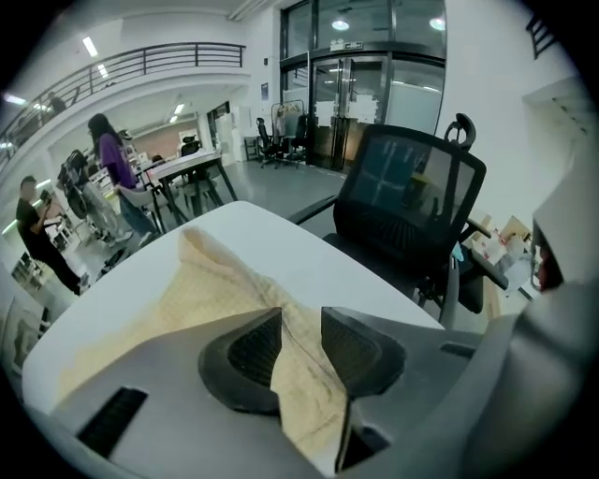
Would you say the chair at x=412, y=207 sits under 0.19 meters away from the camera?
nope
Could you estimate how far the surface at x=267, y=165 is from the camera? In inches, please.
136.7 inches
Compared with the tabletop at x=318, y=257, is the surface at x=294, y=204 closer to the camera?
nope
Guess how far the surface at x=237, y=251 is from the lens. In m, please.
0.235 meters
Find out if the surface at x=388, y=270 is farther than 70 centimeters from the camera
nope
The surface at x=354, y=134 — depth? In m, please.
2.347 meters
